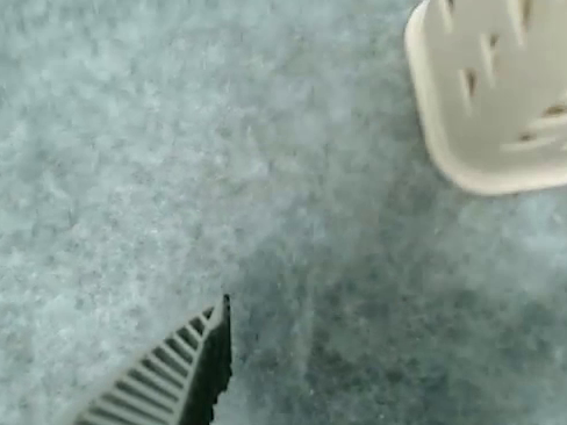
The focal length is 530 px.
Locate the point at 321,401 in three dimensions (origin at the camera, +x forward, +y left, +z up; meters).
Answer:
(0.148, -0.010, -0.053)

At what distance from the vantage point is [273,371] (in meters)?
0.149

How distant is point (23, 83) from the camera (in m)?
0.156

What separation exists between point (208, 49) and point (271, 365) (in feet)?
0.315

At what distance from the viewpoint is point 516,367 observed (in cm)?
15.4

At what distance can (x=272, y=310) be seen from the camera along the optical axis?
0.152 meters

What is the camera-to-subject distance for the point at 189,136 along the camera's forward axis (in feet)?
0.519

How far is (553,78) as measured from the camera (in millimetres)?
105

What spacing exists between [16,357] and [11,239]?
33 mm

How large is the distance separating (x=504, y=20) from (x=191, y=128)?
3.47 inches

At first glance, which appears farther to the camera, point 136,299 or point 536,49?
point 136,299

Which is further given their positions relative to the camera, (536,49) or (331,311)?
(331,311)

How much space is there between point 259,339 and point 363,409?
35mm

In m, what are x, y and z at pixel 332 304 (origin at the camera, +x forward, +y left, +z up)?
(0.153, -0.014, -0.027)

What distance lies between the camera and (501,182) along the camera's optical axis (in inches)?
6.25

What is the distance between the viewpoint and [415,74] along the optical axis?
0.164 m

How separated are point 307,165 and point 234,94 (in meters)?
0.031

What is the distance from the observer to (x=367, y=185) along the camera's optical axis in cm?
16.0

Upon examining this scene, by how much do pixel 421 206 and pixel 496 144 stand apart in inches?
1.20

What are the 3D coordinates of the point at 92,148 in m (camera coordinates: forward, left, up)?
(0.156, 0.057, 0.019)
